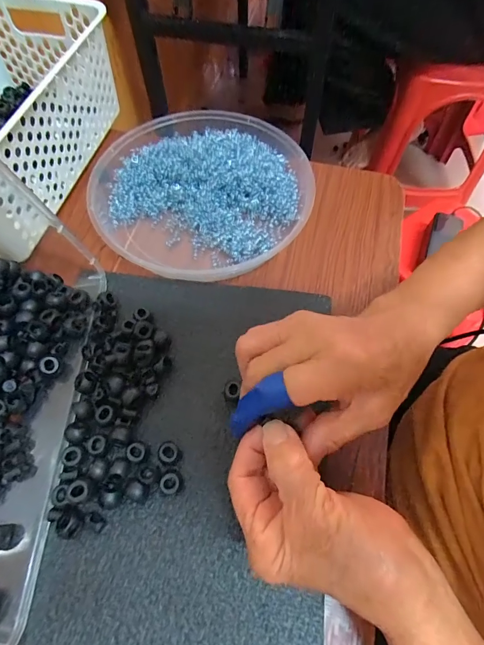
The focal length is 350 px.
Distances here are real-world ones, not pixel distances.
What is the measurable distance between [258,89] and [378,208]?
2.962 ft

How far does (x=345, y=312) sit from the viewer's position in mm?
339

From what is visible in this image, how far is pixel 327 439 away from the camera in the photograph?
20.8cm

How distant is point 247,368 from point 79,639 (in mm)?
203

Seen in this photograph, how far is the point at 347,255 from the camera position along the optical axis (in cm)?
37.5

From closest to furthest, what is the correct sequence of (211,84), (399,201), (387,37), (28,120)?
(28,120) → (399,201) → (387,37) → (211,84)

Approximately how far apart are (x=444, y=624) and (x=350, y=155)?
106.5cm

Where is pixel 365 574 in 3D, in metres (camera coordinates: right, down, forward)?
(0.059, 0.120, 0.167)

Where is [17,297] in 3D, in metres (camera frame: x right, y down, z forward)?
(-0.194, -0.022, 0.305)

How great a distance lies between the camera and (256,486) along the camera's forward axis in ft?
0.68

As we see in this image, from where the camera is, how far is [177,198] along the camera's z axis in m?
0.39

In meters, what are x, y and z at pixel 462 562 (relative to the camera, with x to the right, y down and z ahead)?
(0.157, 0.171, 0.251)

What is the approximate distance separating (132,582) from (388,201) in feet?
1.43

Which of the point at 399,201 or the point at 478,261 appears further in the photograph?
the point at 399,201

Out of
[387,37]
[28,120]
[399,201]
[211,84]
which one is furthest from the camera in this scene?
[211,84]

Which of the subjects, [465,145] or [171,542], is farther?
[465,145]

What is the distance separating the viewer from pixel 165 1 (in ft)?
2.69

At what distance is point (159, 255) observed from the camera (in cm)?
37.3

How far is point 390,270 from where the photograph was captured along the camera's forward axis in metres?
0.36

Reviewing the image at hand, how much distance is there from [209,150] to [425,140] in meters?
1.07

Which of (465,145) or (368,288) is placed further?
(465,145)

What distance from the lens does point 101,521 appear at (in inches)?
9.95

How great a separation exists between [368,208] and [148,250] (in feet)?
0.82
